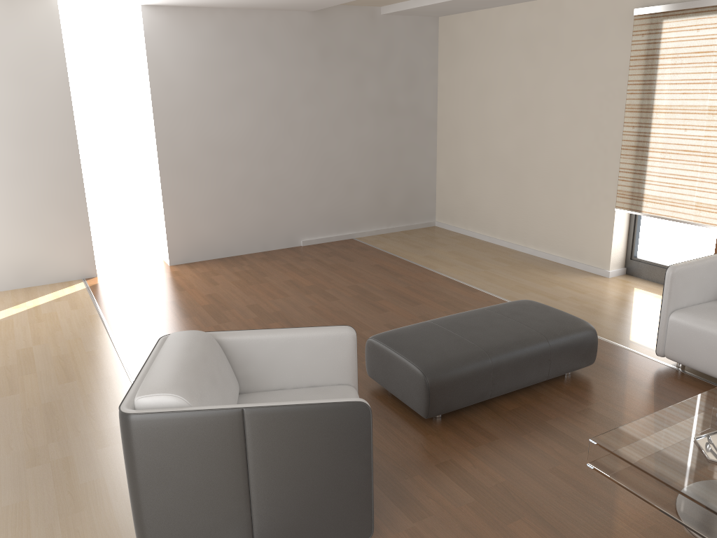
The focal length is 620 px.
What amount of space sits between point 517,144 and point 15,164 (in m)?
4.85

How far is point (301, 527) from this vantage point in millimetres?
2365

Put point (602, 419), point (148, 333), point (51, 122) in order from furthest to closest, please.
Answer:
1. point (51, 122)
2. point (148, 333)
3. point (602, 419)

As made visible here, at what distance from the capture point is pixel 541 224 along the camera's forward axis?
6.41 meters

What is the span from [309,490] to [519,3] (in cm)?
550

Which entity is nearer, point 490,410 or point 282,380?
point 282,380

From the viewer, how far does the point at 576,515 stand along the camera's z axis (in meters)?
2.61

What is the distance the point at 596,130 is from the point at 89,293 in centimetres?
482

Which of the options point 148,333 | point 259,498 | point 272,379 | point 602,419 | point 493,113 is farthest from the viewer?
point 493,113

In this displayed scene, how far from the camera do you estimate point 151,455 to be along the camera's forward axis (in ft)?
7.31

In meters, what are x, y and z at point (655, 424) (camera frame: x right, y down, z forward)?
(1.30, 0.68, 2.73)

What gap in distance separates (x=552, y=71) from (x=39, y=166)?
192 inches

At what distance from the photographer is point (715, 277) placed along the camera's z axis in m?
4.00

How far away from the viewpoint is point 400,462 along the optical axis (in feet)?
9.85

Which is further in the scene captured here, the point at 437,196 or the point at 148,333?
the point at 437,196

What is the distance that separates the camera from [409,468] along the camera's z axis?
9.70 feet

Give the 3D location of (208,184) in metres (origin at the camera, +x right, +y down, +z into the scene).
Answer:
(-1.56, -0.88, 6.44)

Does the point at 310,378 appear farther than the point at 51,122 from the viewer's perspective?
No

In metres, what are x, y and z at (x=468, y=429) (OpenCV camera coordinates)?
(0.58, 0.85, 3.28)

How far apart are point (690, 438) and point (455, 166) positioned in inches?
207

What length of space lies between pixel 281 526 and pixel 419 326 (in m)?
1.68

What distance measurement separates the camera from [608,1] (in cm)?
532

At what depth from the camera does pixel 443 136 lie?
24.9 feet
